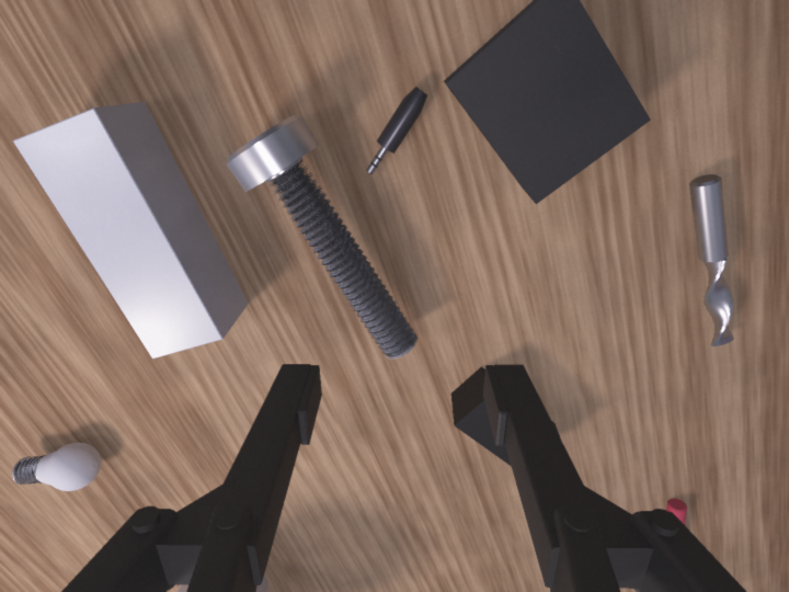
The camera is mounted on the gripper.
Is the robot's tool lined up with the plug seen at (399,125), allowing 2 centimeters of error?
No.
Does the hand's line of travel pass the block seen at (548,95) at a distance of 5 centimeters or less?
No.
move needed by the fingertips to reach the bolt seen at (322,228), gripper frame
No need to be exact.
You'd move 4 centimeters to the left, 2 centimeters up and 9 centimeters forward.
Does aligning the hand with the bulb seen at (60,467) involve moving right?
No.
Please estimate how far the block seen at (548,95) lies ahead of the gripper tips along its pointing axis. No need to be exact.
I'd say 8 centimeters.
please estimate depth for the block seen at (137,224)
No need to be exact.
Somewhere near 20 centimeters.
to reach point (381,42) the gripper should move how much each direction in its frame
No need to be exact.
The fingertips need to go 1 centimeter to the left, 9 centimeters up and 11 centimeters forward.
sideways offset the block seen at (137,224) vs gripper
No need to be exact.
11 centimeters to the left, roughly.
